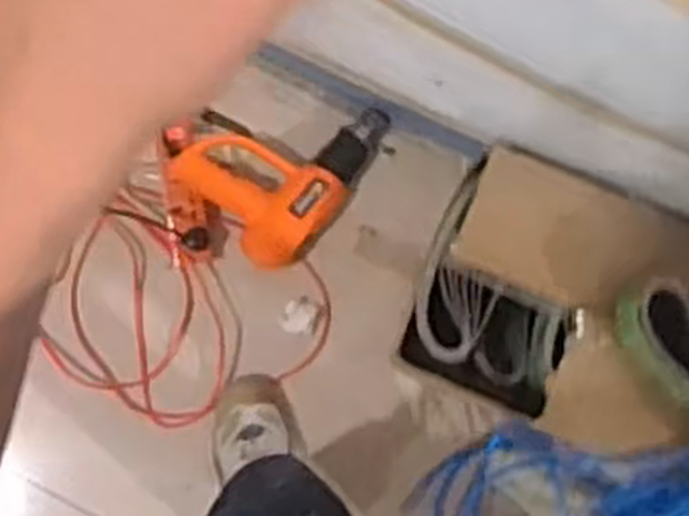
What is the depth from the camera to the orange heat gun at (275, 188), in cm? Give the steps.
Opposite edges: (160, 141), (382, 141)
True span across the view: about 30.8 cm
Span in the image = 382 - 160 = 222 px
Focal length: about 1120 px
Depth = focal length * true span / span in the image = 1120 * 30.8 / 222 = 155.4 cm
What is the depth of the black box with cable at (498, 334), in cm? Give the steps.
Opposite edges: (412, 314), (557, 369)
True span across the view: about 19.9 cm
Span in the image = sqrt((557 - 412)^2 + (369 - 314)^2) = 155 px
Depth = focal length * true span / span in the image = 1120 * 19.9 / 155 = 143.8 cm
